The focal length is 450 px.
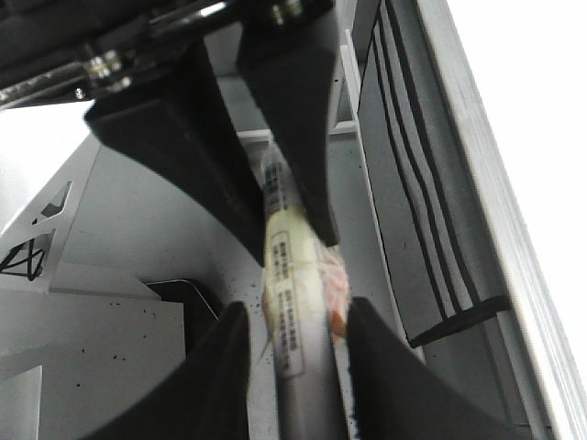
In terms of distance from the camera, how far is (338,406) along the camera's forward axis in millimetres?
95

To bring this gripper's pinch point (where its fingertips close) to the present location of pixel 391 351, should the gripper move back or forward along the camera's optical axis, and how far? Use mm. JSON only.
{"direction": "back", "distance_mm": 29}

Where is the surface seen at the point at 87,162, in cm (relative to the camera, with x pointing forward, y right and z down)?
(45.2, -20.9, -4.8)

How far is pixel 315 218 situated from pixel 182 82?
0.168ft

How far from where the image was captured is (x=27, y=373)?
1.626 ft

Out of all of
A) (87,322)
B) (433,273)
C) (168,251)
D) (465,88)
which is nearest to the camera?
(465,88)

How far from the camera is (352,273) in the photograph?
1128 mm

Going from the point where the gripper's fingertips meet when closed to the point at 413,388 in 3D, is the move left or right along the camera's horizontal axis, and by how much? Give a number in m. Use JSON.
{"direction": "right", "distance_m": 0.019}

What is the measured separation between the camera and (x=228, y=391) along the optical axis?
0.084 m

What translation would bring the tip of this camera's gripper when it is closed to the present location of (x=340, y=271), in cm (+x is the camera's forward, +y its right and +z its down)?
(1.1, 1.2, -1.4)

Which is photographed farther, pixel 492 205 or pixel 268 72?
pixel 492 205

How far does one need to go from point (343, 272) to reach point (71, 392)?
539mm

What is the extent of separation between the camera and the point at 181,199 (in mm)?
1243

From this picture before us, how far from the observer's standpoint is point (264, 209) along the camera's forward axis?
0.143 meters

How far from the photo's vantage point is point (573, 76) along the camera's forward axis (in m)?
0.251

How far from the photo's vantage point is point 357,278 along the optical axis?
44.17 inches

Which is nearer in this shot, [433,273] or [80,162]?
[80,162]

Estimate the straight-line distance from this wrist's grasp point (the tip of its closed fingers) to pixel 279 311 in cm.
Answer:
1.1

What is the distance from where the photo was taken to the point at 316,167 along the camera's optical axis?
0.118 meters

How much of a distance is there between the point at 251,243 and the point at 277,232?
0.46 inches

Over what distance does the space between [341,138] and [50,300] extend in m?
0.880

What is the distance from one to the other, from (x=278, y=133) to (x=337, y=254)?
0.045 metres

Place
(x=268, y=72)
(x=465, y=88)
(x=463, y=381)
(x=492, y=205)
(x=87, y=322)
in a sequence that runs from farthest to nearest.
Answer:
(x=463, y=381) > (x=87, y=322) > (x=465, y=88) > (x=492, y=205) > (x=268, y=72)

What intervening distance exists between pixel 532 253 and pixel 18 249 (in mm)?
489

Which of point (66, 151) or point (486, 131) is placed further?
point (66, 151)

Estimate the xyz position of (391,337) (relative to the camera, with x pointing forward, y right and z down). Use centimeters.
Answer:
(9.5, 2.0, 2.7)

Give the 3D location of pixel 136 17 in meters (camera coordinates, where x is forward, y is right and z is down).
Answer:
(0.094, -0.033, -0.040)
